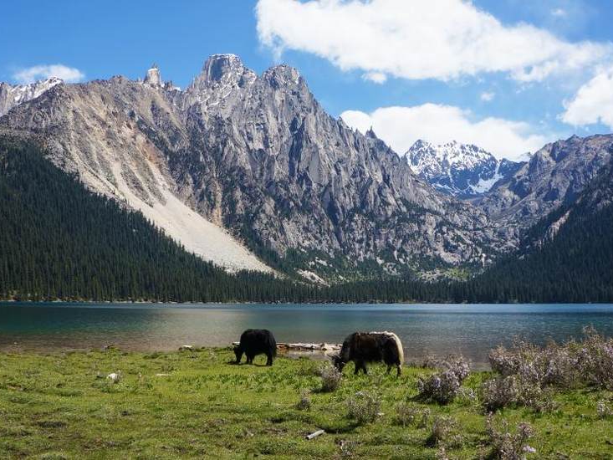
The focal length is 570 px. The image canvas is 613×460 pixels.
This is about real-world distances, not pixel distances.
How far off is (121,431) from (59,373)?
17954mm

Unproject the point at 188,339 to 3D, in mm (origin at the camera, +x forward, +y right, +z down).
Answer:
(70395, -14771, 13668)

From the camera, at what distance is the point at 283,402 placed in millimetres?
21968

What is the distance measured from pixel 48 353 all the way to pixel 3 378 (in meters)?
21.9

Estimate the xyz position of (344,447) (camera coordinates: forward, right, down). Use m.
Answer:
(14.85, 0.98, 5.70)

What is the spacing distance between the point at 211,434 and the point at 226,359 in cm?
2863

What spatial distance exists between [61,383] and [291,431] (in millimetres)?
15243

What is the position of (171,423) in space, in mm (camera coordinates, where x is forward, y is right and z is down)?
(17804, -4294, 6131)

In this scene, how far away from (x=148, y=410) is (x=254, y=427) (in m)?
4.90

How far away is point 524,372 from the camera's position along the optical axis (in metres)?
24.2

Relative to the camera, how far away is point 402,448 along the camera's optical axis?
14630 millimetres

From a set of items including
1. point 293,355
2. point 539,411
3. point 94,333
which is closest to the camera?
point 539,411

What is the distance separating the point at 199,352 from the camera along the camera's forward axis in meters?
50.5

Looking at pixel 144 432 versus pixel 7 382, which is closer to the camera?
pixel 144 432

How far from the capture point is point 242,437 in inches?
639

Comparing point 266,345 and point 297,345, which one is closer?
point 266,345

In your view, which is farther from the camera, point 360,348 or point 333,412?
point 360,348

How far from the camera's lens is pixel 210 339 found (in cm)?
7008

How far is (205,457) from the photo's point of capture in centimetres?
1393

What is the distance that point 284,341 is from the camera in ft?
226

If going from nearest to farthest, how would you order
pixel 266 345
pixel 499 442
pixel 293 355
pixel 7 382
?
1. pixel 499 442
2. pixel 7 382
3. pixel 266 345
4. pixel 293 355

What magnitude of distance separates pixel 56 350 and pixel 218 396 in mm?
35825

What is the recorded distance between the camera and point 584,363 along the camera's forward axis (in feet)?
88.4
